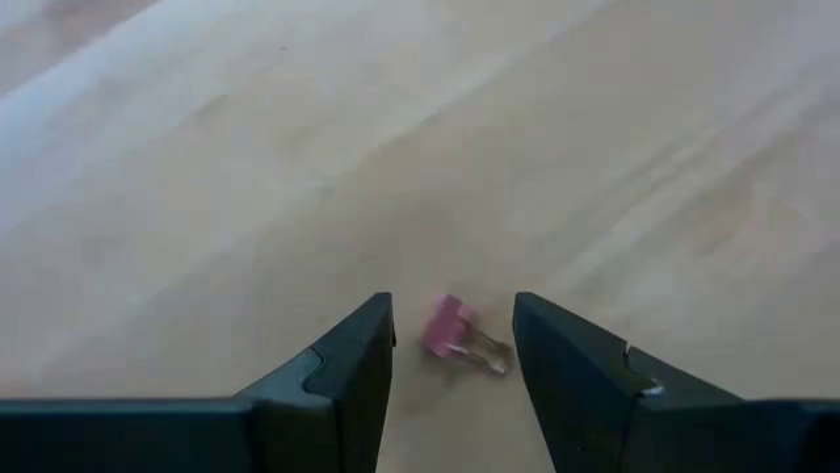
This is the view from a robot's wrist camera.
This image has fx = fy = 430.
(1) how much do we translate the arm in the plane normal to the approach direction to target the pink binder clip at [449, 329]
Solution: Left: 3 millimeters, down: 7 millimeters.
